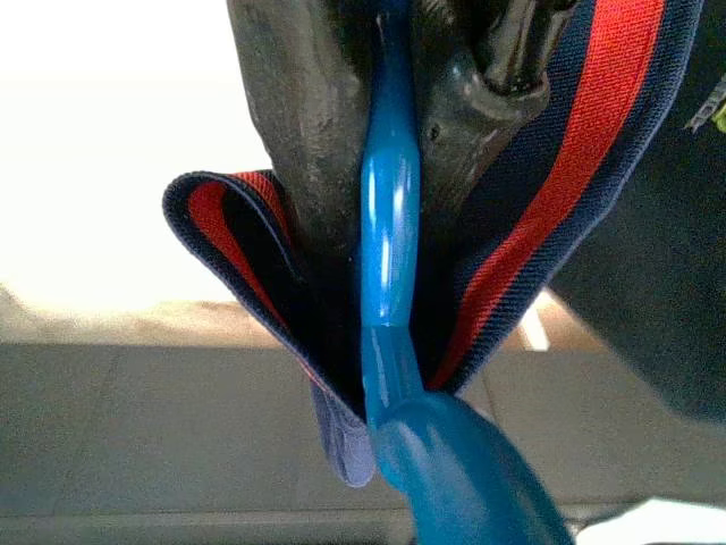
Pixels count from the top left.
Q1. Can you tell how far the spot at (643, 81) is from the camera? Reply in plain English.
A1. Looking through the camera, the spot at (643, 81) is about 9.2 centimetres away.

Q2. Find the real distance, not the image one, between the spot at (432, 122) and the spot at (643, 81). Reply in plain English.
A2. A straight line from the spot at (432, 122) to the spot at (643, 81) would be 6.1 centimetres long.

Q3. How far into the scene is the spot at (401, 419), counting from the camera? Reply in plain English.
A3. The depth at the spot at (401, 419) is 6.7 centimetres.

Q4. Could you estimate how far the spot at (484, 333) is from the camera? Reply in plain English.
A4. The spot at (484, 333) lies at roughly 8.0 centimetres from the camera.

Q5. Determine whether the spot at (289, 189) is located at a distance greater than 11 centimetres from the camera. Return a boolean.
A5. false

Q6. I want to know how far the spot at (355, 241) is from the camera. Reply in plain English.
A6. The spot at (355, 241) has a depth from the camera of 7.7 centimetres.

Q7. depth of the spot at (526, 291)
Reply in plain English.
A7. The distance between the lens and the spot at (526, 291) is 8.0 centimetres.

Q8. how far away is the spot at (432, 122) from the camera in this shot
Reply in plain English.
A8. The camera sees the spot at (432, 122) at a depth of 6.1 centimetres.

